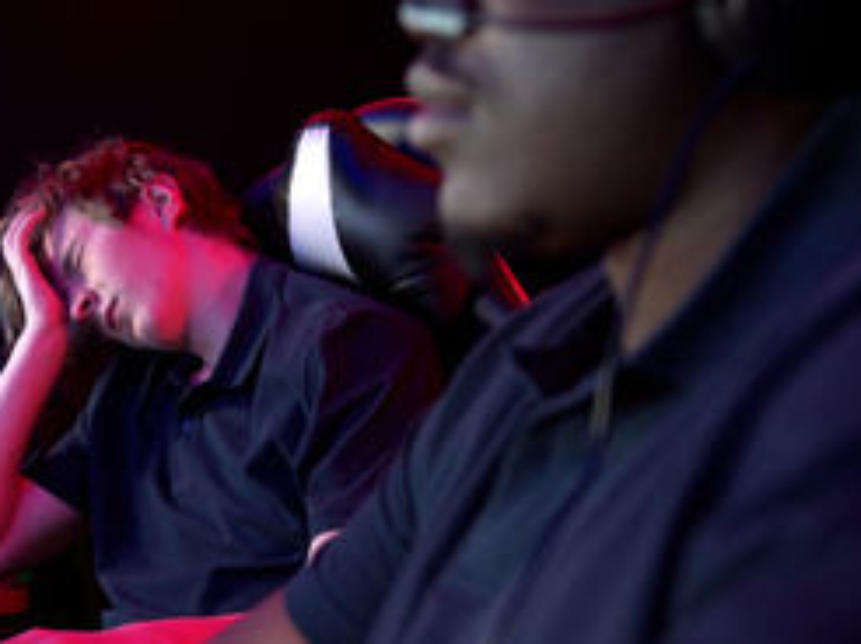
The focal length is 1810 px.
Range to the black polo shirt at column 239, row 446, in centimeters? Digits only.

210

